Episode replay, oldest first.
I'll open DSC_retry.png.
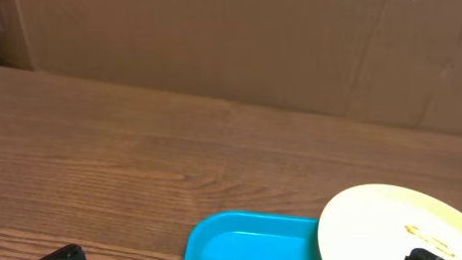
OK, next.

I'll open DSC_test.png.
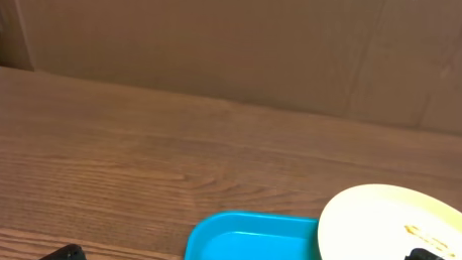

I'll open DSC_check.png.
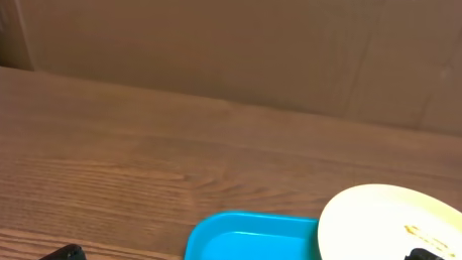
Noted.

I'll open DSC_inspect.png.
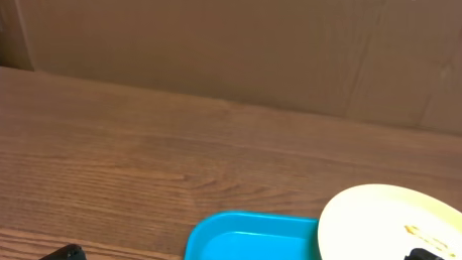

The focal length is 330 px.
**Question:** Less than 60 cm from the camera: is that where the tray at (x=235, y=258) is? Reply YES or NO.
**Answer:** YES.

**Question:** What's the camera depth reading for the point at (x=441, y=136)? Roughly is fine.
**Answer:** About 59 cm.

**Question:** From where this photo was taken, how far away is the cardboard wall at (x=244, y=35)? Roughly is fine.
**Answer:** About 57 cm.

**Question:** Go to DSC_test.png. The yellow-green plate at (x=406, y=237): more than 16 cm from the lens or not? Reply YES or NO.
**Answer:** YES.

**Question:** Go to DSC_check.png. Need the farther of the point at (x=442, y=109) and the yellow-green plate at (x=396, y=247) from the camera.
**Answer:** The point at (x=442, y=109).

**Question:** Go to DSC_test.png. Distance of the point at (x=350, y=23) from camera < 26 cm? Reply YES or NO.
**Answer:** NO.

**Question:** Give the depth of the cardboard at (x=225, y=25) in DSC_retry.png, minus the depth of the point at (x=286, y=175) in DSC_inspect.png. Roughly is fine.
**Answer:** 14 cm.

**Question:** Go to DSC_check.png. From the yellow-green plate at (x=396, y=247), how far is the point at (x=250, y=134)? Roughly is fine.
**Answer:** About 27 cm.

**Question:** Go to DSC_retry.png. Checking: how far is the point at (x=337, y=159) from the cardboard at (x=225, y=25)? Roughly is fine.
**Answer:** About 29 cm.

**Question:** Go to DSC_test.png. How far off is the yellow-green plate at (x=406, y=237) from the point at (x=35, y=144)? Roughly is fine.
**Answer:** About 45 cm.

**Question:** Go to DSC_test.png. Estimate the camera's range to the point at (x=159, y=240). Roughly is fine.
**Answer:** About 31 cm.

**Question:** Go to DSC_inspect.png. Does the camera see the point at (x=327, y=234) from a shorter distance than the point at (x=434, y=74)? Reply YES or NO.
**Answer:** YES.

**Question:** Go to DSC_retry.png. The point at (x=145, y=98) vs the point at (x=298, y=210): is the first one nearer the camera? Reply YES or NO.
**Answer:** NO.

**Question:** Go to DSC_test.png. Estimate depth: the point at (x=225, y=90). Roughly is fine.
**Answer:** About 62 cm.

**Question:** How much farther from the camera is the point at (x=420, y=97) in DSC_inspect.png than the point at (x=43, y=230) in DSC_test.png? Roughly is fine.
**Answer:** 27 cm.

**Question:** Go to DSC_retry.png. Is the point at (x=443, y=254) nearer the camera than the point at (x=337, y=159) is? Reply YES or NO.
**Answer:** YES.

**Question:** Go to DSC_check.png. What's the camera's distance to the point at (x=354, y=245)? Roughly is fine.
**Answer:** About 30 cm.

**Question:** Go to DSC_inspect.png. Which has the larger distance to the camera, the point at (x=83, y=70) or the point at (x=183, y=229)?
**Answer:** The point at (x=83, y=70).

